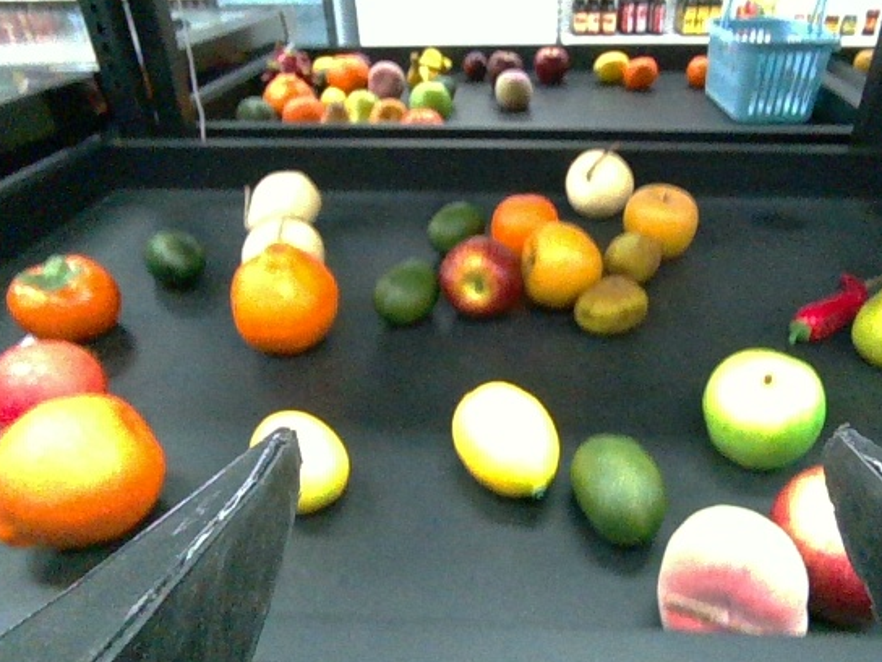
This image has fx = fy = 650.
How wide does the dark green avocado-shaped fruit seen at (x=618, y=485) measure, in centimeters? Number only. 5.9
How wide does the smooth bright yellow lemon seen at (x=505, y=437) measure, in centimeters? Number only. 7.7
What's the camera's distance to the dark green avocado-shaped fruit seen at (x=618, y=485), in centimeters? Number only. 41.6
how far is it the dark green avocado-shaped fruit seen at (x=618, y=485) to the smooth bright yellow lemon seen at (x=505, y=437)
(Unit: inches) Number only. 3.3
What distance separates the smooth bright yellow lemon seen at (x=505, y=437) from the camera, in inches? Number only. 17.6
